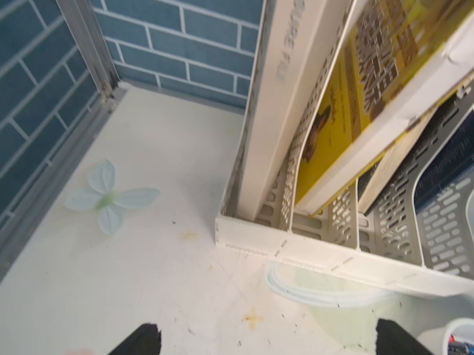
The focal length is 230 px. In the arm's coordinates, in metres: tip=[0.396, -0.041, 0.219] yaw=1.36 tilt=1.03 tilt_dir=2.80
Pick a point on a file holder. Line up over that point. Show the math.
File holder: at (278, 82)
Spot straight below the gripper: (230, 335)
Error right in the image: about 0.001 m
Error up in the image: about 0.107 m
Image right, in the arm's axes = (cos(yaw), sin(yaw)) = (cos(1.36), sin(1.36)) = (0.209, 0.978)
Image up, in the arm's axes = (-sin(yaw), cos(yaw)) = (-0.978, 0.209)
Move = error right * image right + error up * image up = 0.001 * (0.209, 0.978) + 0.107 * (-0.978, 0.209) = (-0.104, 0.023) m
New position = tip + move = (0.396, -0.041) + (-0.104, 0.023) = (0.292, -0.018) m
Length of the move = sqrt((-0.104)^2 + 0.023^2) = 0.107 m
Lined up before the move (within 0.02 m)? 0.107 >= 0.02, so no
